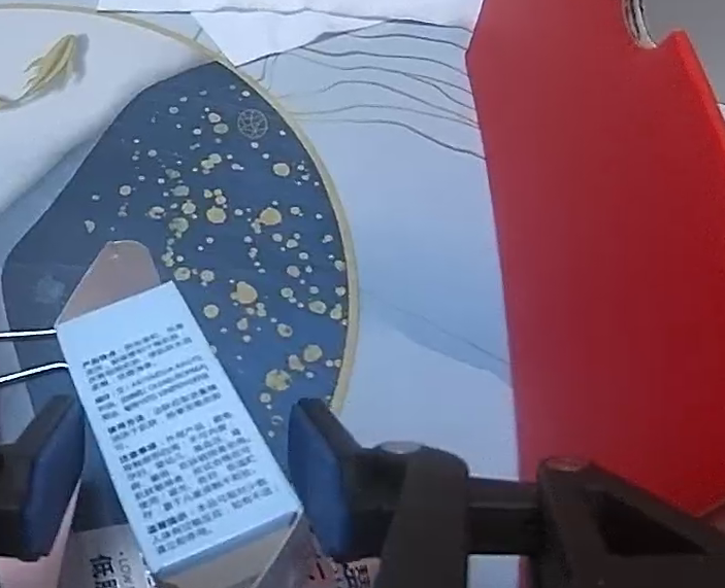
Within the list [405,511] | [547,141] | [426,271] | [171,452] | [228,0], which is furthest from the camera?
[228,0]

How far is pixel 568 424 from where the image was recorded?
0.593ft

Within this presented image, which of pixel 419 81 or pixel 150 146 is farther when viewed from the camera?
pixel 419 81

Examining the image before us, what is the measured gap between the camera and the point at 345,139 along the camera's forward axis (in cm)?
26.0

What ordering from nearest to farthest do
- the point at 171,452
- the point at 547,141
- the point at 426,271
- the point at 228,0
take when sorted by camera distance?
the point at 171,452 < the point at 547,141 < the point at 426,271 < the point at 228,0

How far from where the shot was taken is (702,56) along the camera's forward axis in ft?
0.947

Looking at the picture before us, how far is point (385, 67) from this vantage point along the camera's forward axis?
285 mm

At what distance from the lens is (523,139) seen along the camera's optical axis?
230mm

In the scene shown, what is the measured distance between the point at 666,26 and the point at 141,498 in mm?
259

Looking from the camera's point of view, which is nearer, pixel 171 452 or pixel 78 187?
pixel 171 452

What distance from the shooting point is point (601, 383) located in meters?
0.167

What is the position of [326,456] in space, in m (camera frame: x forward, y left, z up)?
(0.110, 0.005, -0.024)

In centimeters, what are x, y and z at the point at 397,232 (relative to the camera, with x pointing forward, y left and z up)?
(24.3, -1.1, 1.9)

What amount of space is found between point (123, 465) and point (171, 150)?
0.430 feet

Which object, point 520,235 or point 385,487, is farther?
point 520,235

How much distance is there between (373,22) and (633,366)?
197 millimetres

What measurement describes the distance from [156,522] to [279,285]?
10.3 centimetres

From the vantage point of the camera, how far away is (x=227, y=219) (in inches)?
9.17

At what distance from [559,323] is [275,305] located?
8.1 centimetres

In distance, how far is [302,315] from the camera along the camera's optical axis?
0.221m

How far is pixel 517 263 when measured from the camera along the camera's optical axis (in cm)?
22.9

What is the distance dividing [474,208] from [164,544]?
0.530 feet

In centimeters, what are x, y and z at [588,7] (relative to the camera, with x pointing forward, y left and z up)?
(18.4, -6.1, 7.1)
